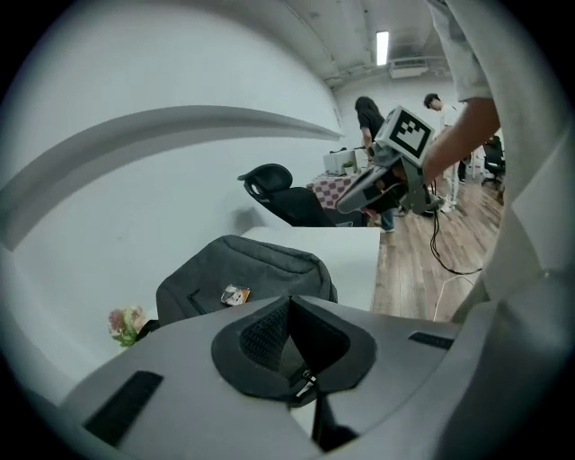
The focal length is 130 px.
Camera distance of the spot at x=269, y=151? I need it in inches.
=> ~45 in
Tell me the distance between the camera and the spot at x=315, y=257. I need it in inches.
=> ~10 in
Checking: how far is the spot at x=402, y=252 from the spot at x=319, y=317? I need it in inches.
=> ~60 in
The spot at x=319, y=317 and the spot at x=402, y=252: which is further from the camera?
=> the spot at x=402, y=252
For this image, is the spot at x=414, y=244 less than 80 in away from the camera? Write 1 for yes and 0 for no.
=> 1
